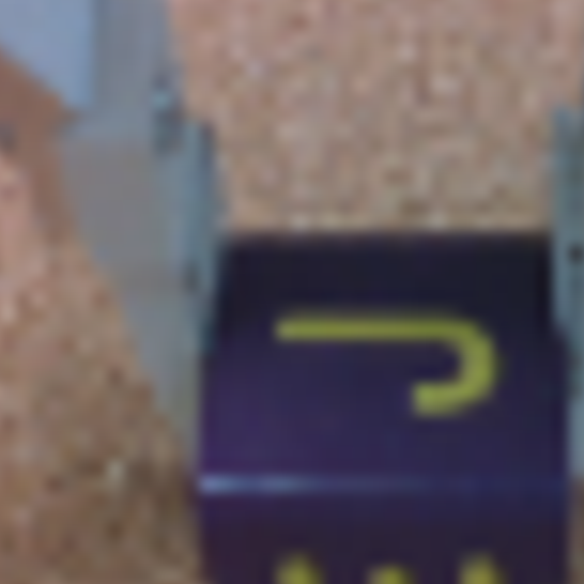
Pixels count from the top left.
Operator: Depth estimate for the purple block at (391, 468), please.
(A) 7.3cm
(B) 3.5cm
(C) 15.3cm
(D) 1.7cm
Robot: (C) 15.3cm
Operator: Depth estimate for the spot at (530, 7), please.
(A) 54.5cm
(B) 18.1cm
(C) 31.4cm
Robot: (C) 31.4cm
Operator: Depth estimate for the spot at (284, 53), please.
(A) 31.6cm
(B) 50.4cm
(C) 80.4cm
(D) 19.8cm
Robot: (A) 31.6cm
